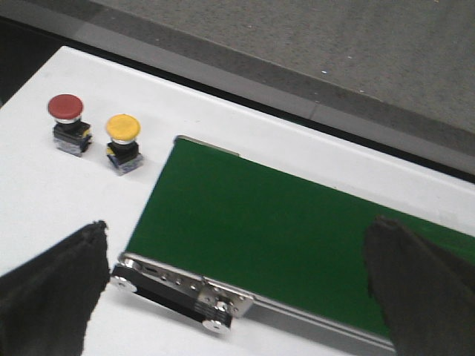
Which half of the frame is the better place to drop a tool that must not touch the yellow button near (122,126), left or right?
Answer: Right.
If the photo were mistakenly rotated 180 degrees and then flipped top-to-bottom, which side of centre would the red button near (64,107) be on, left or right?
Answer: Right.
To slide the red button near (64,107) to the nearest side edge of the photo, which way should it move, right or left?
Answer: Left.
